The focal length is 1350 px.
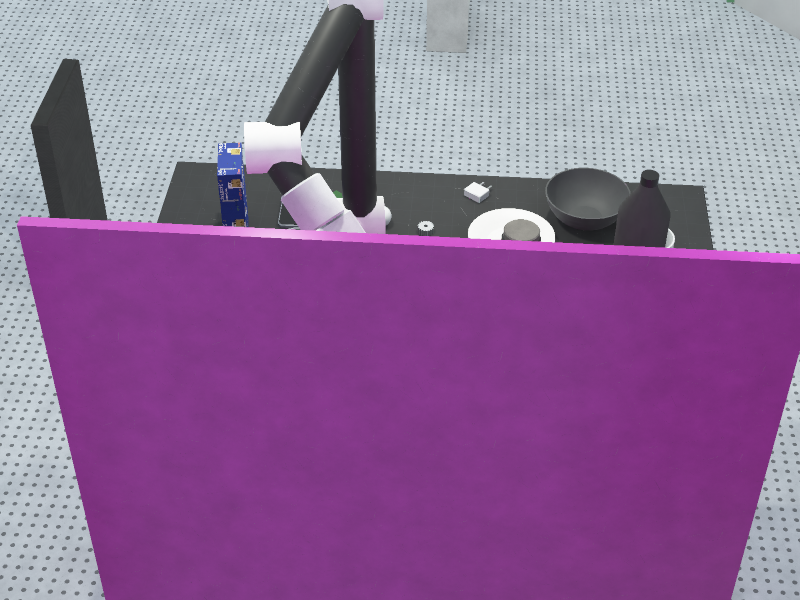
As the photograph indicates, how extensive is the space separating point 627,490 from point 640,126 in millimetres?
2610

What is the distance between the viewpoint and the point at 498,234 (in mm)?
2607

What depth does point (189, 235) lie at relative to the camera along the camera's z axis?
185.3 cm

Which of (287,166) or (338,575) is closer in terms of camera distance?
(287,166)

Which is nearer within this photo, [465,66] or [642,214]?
[642,214]

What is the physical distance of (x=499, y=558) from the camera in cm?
227.4

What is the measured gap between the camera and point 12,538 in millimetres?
3235

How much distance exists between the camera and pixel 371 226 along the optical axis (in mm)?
2326

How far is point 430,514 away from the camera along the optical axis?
2211 millimetres

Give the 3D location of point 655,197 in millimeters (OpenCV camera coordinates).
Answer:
(426, -171, 2247)

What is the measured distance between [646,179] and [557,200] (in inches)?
17.44

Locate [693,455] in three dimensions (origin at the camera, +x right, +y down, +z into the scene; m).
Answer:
(0.451, 0.239, 2.071)

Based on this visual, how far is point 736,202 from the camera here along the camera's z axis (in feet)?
13.896

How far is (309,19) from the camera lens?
5073 millimetres

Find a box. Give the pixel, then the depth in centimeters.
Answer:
[232,185], 246.4 centimeters

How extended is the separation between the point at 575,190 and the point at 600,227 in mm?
132

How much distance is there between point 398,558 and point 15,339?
184.0 cm

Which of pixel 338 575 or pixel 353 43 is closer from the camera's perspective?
pixel 353 43
